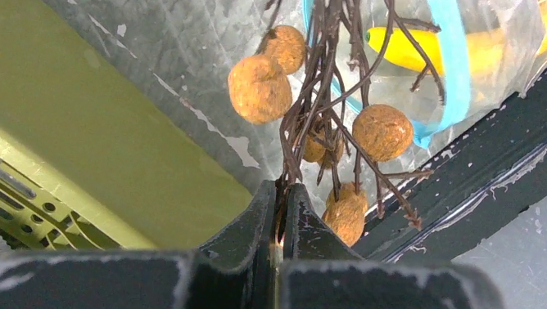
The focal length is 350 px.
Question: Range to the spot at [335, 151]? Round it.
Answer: ~16 centimeters

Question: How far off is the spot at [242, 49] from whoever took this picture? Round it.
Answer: ~27 centimeters

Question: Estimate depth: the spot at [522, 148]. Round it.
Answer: ~31 centimeters

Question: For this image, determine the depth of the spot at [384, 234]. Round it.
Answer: ~35 centimeters

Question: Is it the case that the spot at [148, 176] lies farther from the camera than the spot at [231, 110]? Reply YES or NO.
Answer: NO

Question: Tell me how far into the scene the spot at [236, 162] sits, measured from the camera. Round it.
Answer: ~31 centimeters

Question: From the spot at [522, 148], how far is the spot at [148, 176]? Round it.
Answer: ~32 centimeters

